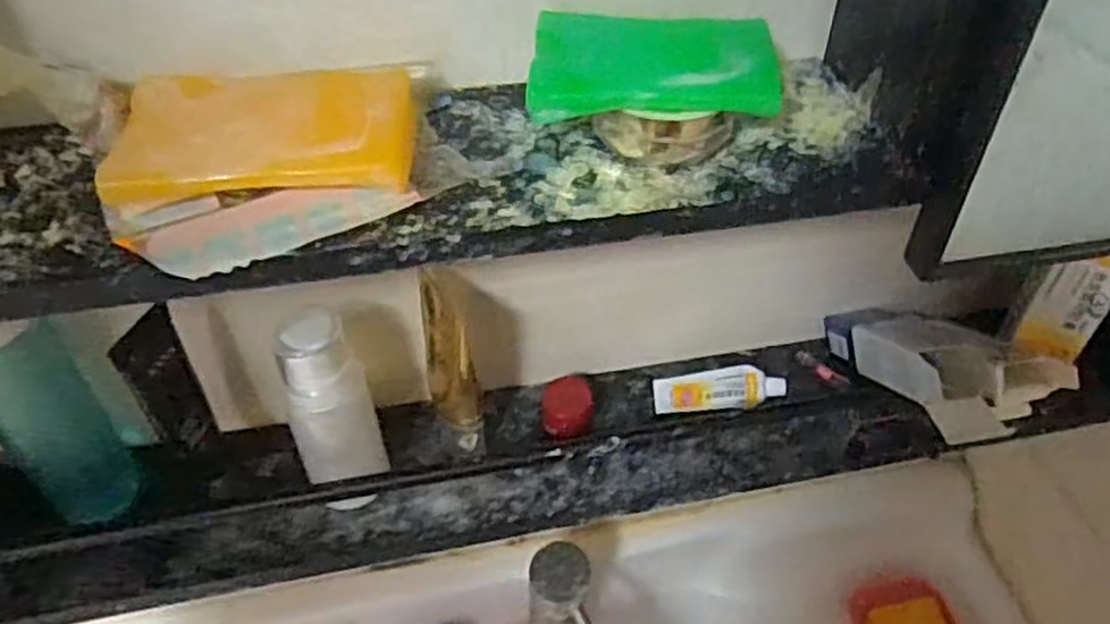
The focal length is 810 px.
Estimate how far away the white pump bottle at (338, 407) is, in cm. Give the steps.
Opposite edges: (305, 312), (350, 479)
True span ≈ 9.4 cm
Span in the image = √((350 - 305)² + (479 - 312)²) = 173 px
Depth = focal length · true span / span in the image = 810 · 9.4 / 173 = 44.0 cm
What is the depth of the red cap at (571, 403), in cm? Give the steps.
Opposite edges: (567, 375), (567, 438)
True span ≈ 4.0 cm
Span in the image = 438 - 375 = 63 px
Depth = focal length · true span / span in the image = 810 · 4.0 / 63 = 51.4 cm
